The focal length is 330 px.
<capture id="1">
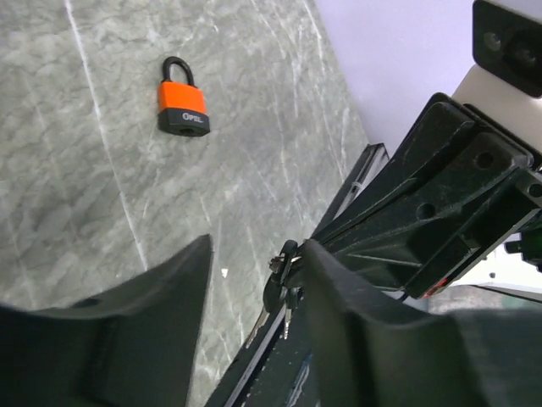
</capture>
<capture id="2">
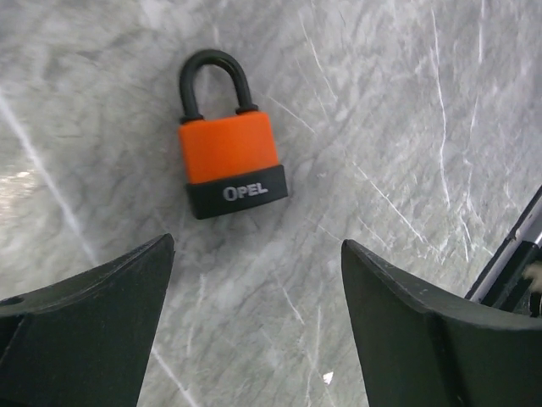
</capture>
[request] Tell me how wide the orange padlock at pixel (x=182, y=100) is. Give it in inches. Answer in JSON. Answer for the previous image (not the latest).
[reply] {"value_in": 1.7}
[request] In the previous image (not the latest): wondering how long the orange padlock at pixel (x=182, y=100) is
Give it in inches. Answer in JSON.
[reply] {"value_in": 2.9}
